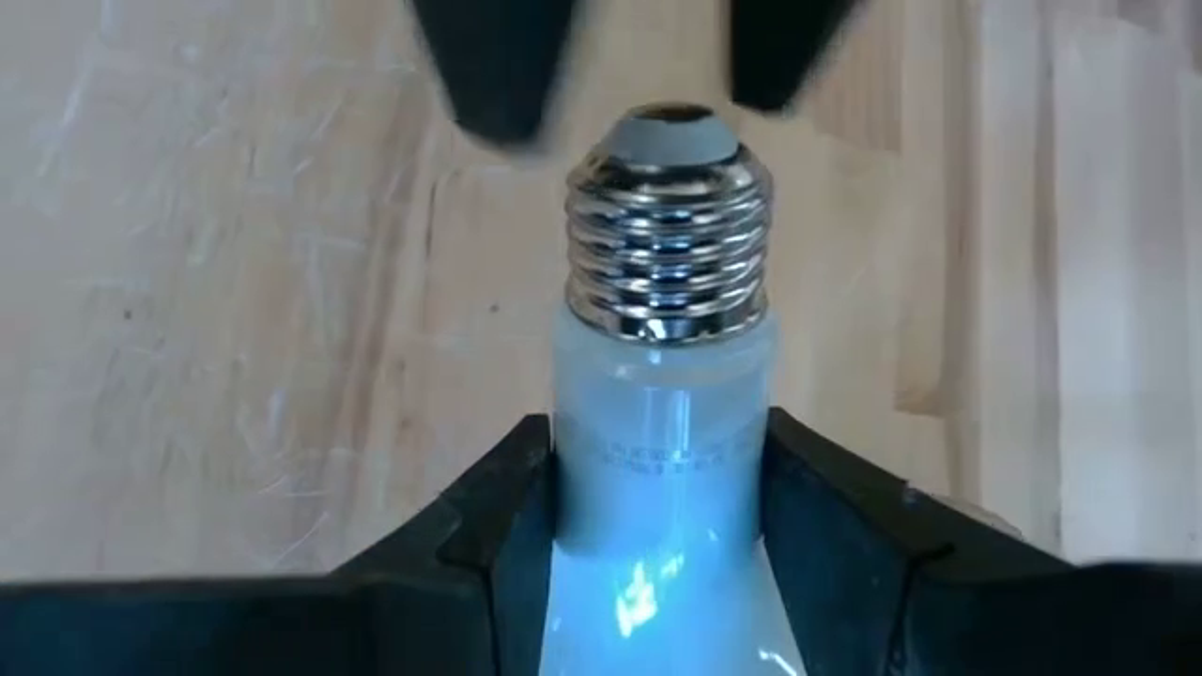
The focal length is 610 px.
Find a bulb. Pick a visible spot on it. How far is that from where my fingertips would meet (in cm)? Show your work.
Where the fingertips would meet: at (657, 441), depth ≈ 10.9 cm
Bulb: at (665, 607), depth ≈ 8.9 cm
Forward = object depth - fingertip depth = 8.9 - 10.9 = -2.0 cm
Right of the fingertips ≈ -0.1 cm
Down from the fingertips ≈ 2.1 cm
Distance = sqrt(forward^2 + right^2 + down^2) = sqrt((-2.0)^2 + (-0.1)^2 + 2.1^2) = 2.9 cm
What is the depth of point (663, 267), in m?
0.07
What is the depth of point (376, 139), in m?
0.18
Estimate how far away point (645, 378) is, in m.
0.08
